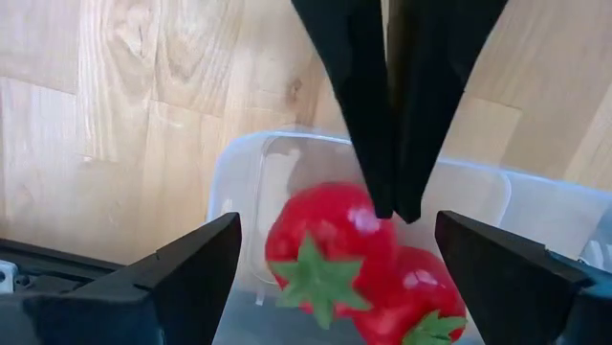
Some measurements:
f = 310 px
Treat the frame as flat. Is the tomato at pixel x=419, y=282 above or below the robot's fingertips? below
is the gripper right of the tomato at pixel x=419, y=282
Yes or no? no
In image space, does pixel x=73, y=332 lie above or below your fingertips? below
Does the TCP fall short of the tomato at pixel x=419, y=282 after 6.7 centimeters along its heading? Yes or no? no
